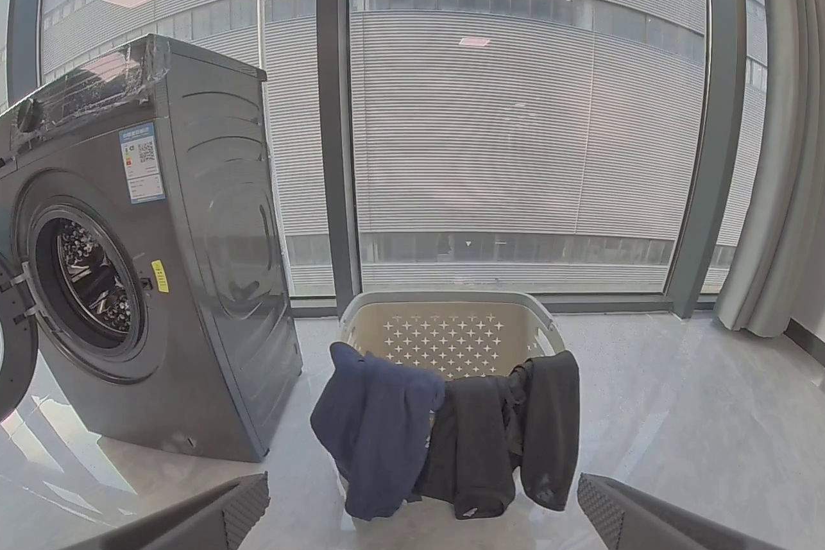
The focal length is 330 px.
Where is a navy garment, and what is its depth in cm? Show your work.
Location: (374, 427)
Edge pixels: (310, 417), (426, 454)
Size in the image = √((426 − 310)² + (454 − 417)²) = 122 px
Real size ≈ 18.9 cm
Distance from the camera = focal length × real size / size in the image = 330 × 18.9 / 122 = 51.1 cm
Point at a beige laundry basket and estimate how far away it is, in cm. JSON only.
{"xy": [452, 333], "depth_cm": 73.0}
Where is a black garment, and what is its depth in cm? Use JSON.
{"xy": [505, 427], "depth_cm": 48.2}
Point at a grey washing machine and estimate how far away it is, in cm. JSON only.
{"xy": [169, 242], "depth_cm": 42.9}
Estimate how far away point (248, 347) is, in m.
0.651
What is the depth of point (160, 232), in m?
0.420
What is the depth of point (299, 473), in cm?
68.7
